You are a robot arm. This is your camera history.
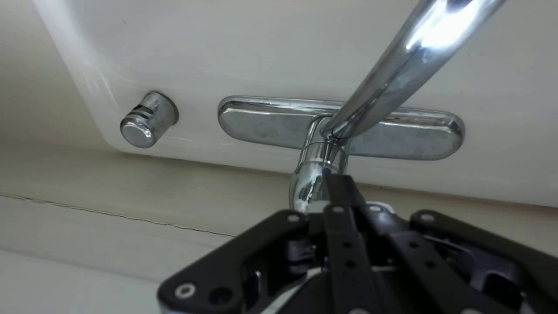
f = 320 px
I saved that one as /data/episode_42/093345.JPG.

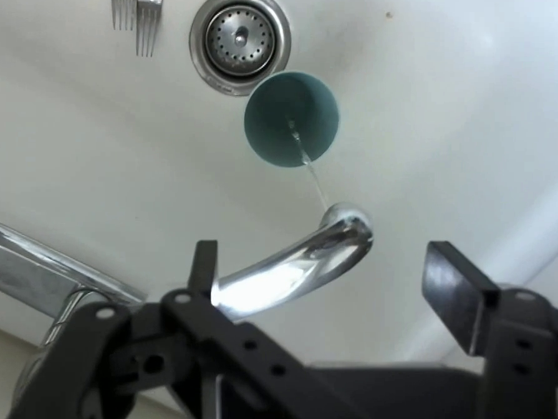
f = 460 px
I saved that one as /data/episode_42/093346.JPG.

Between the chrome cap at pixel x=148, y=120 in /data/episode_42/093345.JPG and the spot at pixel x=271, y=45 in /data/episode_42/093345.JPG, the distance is 16.1 centimeters.
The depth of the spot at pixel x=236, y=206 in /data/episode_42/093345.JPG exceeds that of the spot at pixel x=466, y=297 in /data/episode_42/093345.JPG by 33.5 centimeters.
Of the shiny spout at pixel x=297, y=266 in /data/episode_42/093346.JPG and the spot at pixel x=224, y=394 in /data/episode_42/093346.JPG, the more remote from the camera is the shiny spout at pixel x=297, y=266 in /data/episode_42/093346.JPG.
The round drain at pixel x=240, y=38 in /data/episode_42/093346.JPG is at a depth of 52.6 centimeters.
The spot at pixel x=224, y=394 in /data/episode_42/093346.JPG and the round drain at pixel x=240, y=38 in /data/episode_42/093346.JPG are 49.2 centimeters apart.
